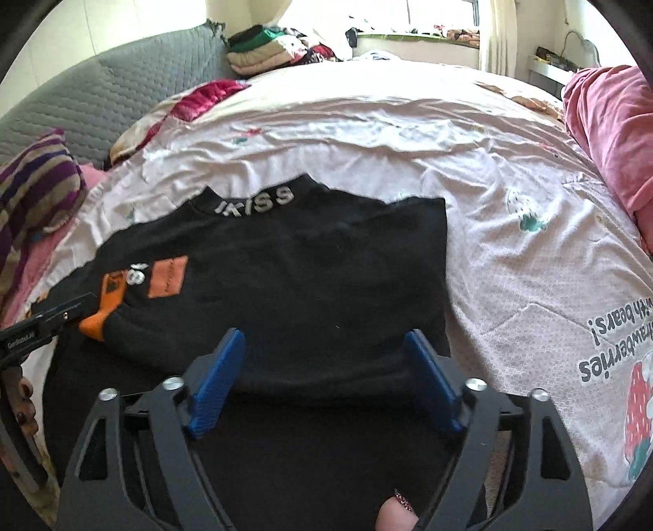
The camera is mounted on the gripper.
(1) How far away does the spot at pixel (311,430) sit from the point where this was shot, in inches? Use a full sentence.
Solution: In camera coordinates, the spot at pixel (311,430) has a depth of 4.6 inches.
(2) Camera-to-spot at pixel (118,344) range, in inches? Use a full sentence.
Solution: Looking through the camera, the spot at pixel (118,344) is about 5.9 inches away.
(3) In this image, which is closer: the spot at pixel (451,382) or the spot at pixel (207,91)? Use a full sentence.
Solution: Looking at the spot at pixel (451,382) and the spot at pixel (207,91), what sits nearer the lens is the spot at pixel (451,382).
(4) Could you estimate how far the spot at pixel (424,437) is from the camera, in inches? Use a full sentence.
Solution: From where the picture was taken, the spot at pixel (424,437) is about 4.1 inches away.
